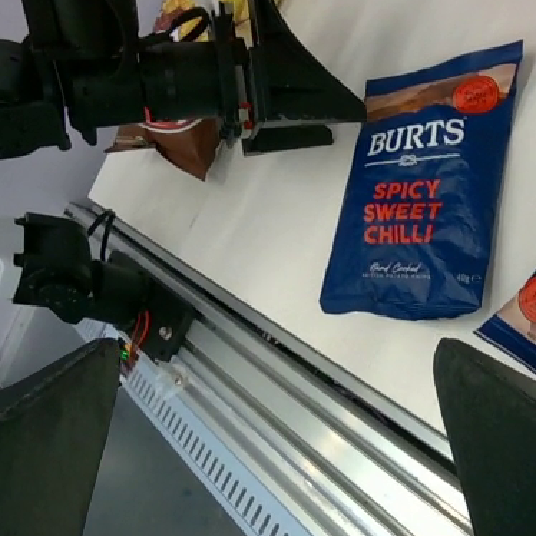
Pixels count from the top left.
How far off are the gripper fingertips from the bag at column 416, row 219, in centimeters? -> Something like 26.2 cm.
